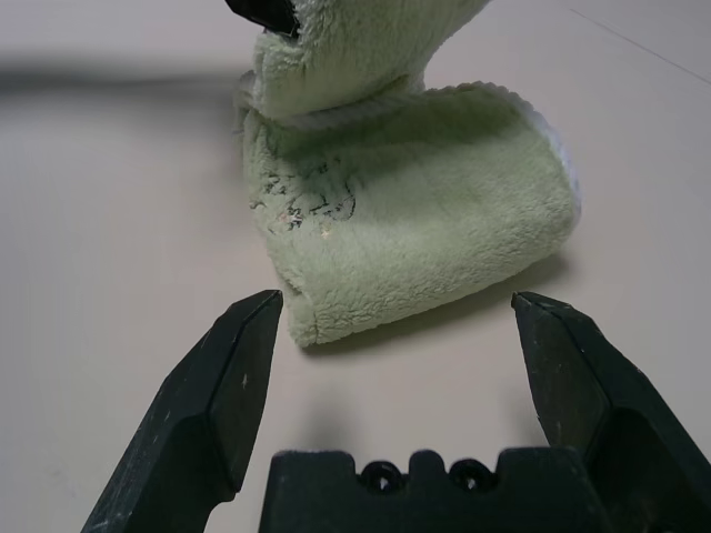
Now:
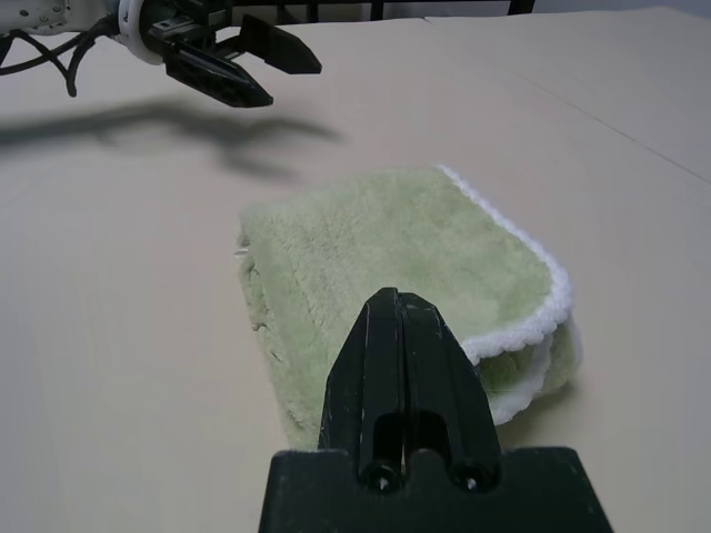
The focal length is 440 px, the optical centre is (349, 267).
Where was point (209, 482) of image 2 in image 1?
hidden
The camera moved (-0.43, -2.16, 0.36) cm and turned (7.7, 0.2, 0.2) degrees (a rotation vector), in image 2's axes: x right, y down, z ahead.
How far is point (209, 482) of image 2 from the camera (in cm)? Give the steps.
In image 1: hidden, so can't triangulate
Estimated depth ≈ 16.3 cm
